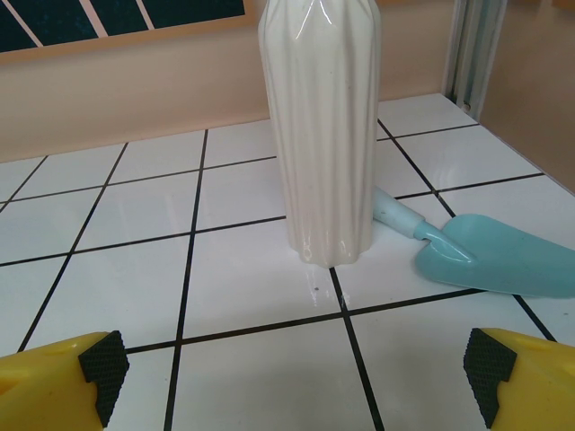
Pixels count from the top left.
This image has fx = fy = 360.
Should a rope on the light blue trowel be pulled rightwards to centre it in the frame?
No.
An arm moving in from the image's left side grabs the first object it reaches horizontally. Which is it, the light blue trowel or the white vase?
The white vase.
